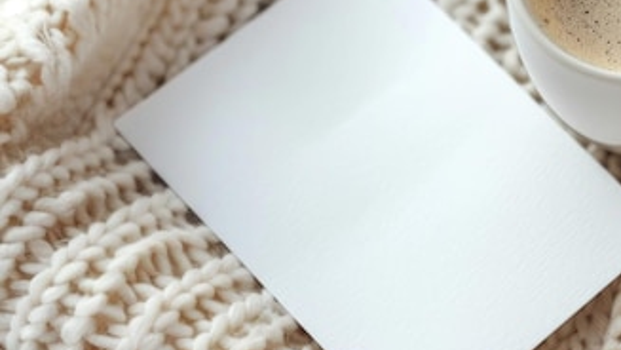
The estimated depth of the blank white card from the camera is 66 cm.
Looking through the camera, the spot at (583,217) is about 65 cm away.
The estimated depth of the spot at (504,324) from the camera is 63 cm.
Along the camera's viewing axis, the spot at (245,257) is 65 cm out.
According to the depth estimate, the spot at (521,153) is 66 cm from the camera.
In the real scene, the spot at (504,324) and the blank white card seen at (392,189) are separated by 6 cm, point to point.
